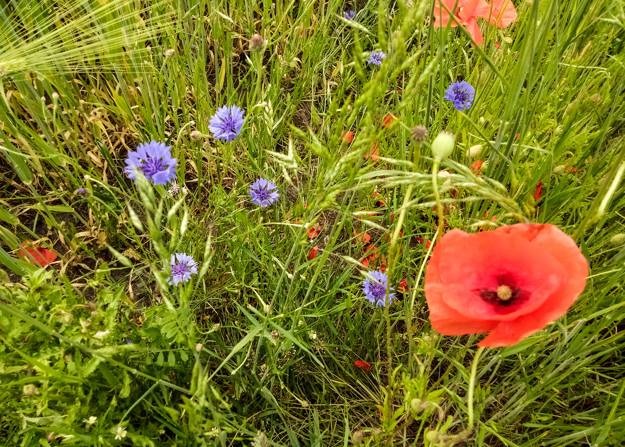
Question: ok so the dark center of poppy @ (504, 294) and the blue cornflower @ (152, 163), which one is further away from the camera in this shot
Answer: the blue cornflower

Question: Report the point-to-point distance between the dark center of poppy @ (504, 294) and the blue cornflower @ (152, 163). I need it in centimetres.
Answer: roughly 23.0 centimetres

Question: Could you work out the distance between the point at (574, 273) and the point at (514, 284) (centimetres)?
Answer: roughly 4.2 centimetres

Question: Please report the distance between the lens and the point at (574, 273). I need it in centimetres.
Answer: roughly 19.0 centimetres

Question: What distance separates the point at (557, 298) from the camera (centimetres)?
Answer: roughly 19.0 centimetres

